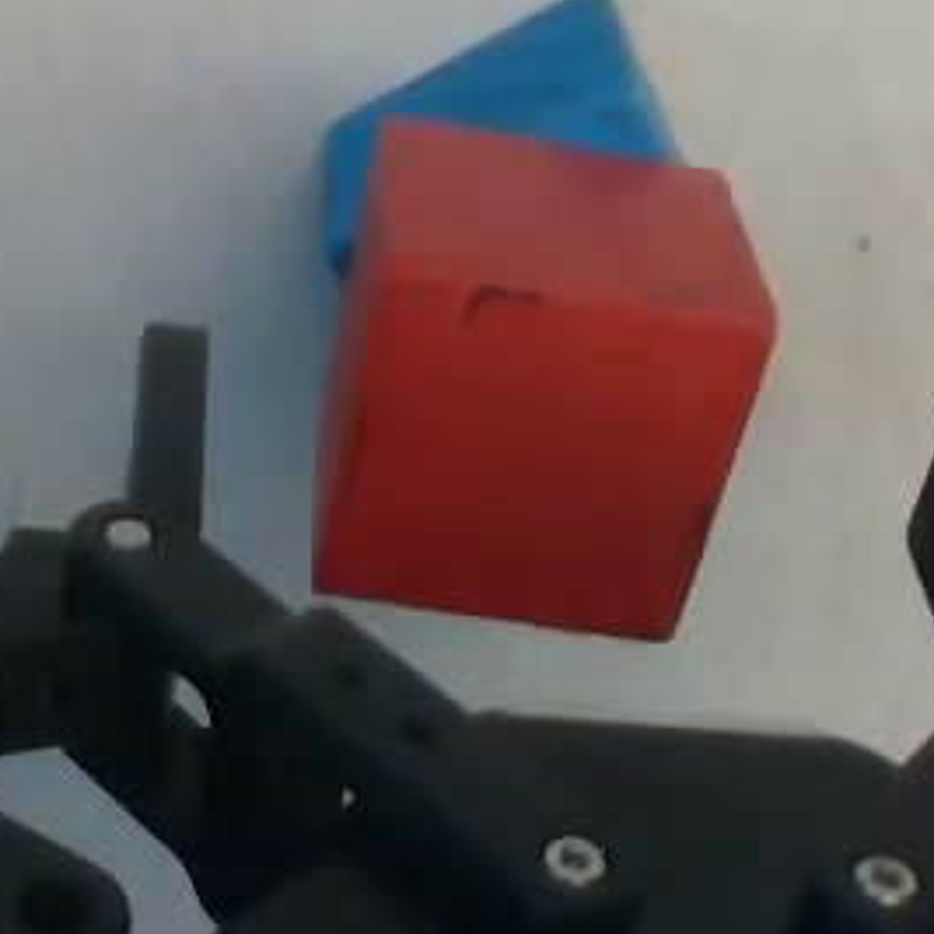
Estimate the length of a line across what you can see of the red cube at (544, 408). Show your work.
True span ≈ 6.3 cm
Endpoints: (509, 619), (587, 150)
Span in the image = sqrt((587 - 509)^2 + (619 - 150)^2) = 475 px
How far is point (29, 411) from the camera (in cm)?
37.8
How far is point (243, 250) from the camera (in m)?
0.360
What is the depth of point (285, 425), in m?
0.379
